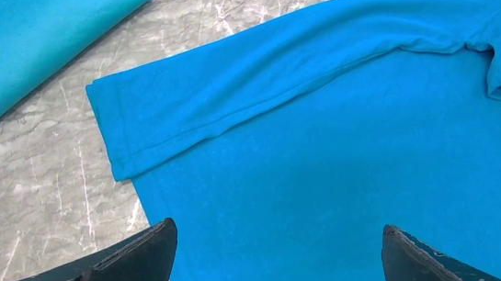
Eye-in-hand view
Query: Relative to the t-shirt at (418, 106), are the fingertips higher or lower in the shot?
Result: lower
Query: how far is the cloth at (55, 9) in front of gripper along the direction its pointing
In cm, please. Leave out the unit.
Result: 25.1
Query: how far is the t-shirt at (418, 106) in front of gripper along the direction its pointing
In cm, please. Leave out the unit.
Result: 20.8
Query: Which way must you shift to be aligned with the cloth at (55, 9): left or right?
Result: left
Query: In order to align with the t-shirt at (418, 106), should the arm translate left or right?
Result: right
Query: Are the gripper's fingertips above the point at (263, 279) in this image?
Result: yes
